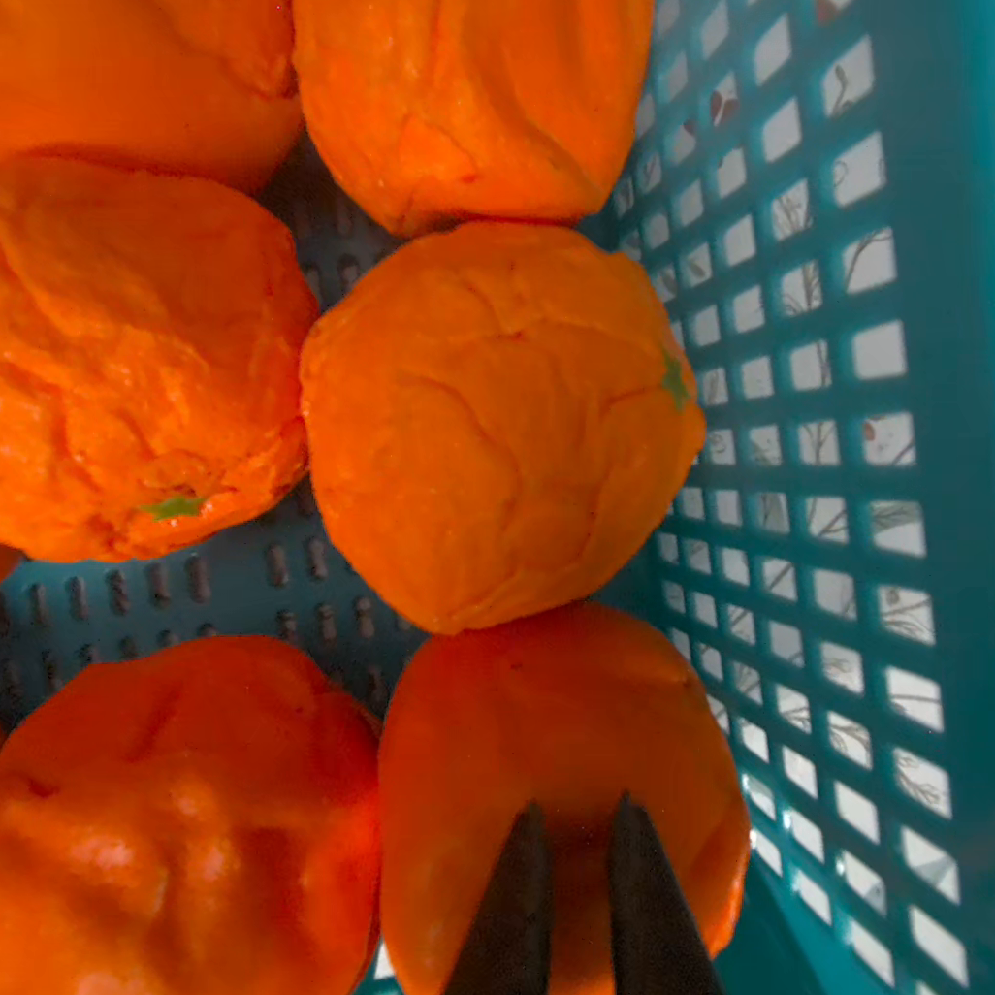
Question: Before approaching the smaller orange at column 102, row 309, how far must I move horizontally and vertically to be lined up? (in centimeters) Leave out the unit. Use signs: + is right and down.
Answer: -7.0, -6.6

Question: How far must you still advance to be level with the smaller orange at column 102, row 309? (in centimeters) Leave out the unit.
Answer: 3.0

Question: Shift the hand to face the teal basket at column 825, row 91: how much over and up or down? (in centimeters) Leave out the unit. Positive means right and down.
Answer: 3.2, -9.2

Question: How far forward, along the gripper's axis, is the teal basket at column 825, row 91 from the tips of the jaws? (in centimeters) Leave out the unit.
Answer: 4.1

